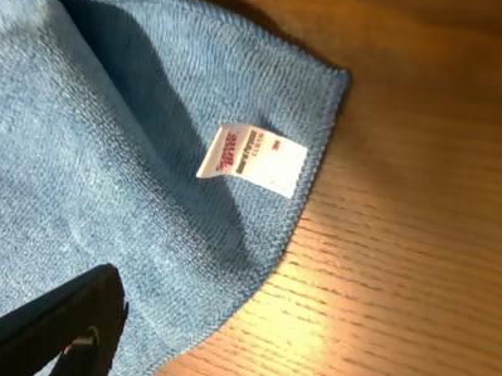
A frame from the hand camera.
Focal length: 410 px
Q1. Going 1.4 in along the direction the fingers point: short of the cloth at [83, 79] still?
[A] Yes
[B] No
A1. A

Q2. Would you say the cloth at [83, 79] is left or right of the gripper?
[A] left
[B] right
A2. A

Q3. Teleop check: in the wrist view, should I jog up or down to line up with the cloth at [83, 79], and how far?
[A] down 1.4 in
[B] up 1.4 in
A3. B

